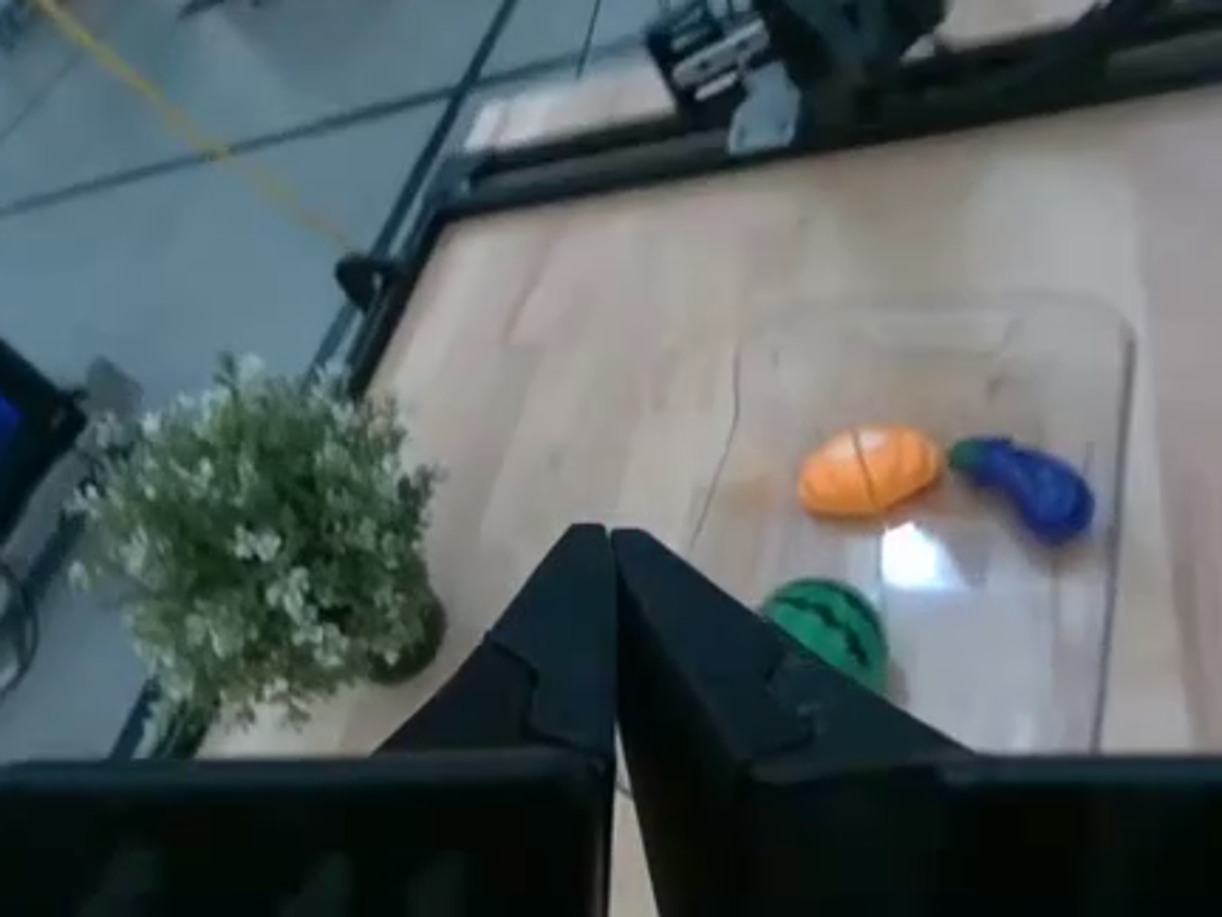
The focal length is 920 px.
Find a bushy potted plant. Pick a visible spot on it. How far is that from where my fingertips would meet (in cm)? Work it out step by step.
Where the fingertips would meet: at (618, 576), depth: about 11.0 cm
Bushy potted plant: at (258, 496), depth: about 40.6 cm
Forward = object depth - fingertip depth = 40.6 - 11.0 = 29.6 cm
Right of the fingertips: about -13.2 cm
Down from the fingertips: about 1.6 cm
Distance = sqrt(forward^2 + right^2 + down^2) = sqrt(29.6^2 + (-13.2)^2 + 1.6^2) = 32.4 cm
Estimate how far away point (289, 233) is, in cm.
278.8
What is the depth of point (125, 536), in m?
0.420
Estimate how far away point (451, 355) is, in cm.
72.5
